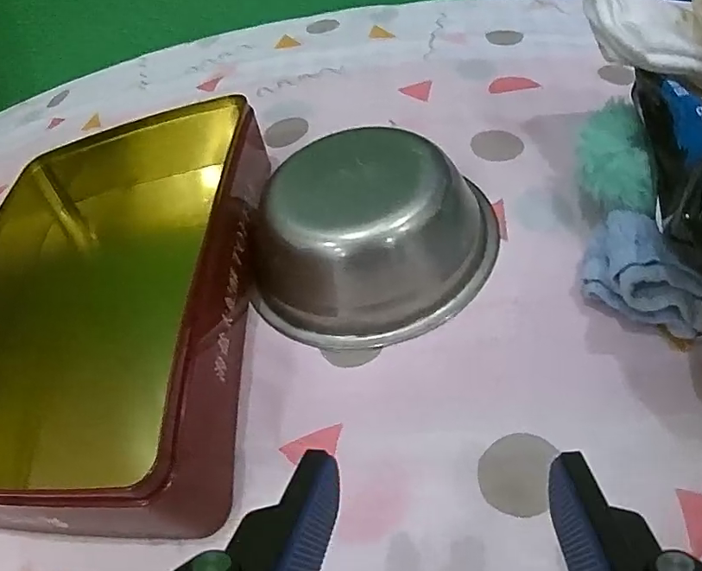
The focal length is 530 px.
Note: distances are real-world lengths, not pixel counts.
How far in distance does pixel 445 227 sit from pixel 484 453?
9.7 cm

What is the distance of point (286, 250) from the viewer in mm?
229

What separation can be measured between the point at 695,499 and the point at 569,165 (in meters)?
0.20

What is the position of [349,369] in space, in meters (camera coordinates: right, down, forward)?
(-0.001, 0.035, 0.224)

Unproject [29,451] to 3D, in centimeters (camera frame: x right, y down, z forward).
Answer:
(-16.9, 8.0, 22.8)

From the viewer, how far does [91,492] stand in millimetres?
155

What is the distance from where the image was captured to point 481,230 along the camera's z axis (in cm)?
24.7

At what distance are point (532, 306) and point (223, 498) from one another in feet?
0.50

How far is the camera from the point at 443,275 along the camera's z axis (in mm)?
229

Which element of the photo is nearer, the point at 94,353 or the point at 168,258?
the point at 94,353

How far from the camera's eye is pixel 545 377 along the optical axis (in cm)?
20.0

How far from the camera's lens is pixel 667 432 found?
0.561 ft

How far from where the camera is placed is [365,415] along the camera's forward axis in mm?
206

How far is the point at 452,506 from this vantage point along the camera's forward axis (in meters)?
0.17

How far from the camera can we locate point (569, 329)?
0.21 m

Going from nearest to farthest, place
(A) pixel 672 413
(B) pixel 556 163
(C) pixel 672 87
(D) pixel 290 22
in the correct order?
(A) pixel 672 413 → (C) pixel 672 87 → (B) pixel 556 163 → (D) pixel 290 22

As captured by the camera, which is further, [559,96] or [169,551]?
[559,96]

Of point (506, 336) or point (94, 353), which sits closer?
point (506, 336)

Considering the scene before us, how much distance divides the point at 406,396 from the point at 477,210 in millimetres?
102

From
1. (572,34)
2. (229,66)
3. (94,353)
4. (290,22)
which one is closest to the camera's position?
(94,353)

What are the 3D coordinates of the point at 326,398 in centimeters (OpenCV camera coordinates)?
(-1.1, 4.6, 21.6)

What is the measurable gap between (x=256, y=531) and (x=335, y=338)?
0.15m

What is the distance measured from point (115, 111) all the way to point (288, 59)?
0.17m
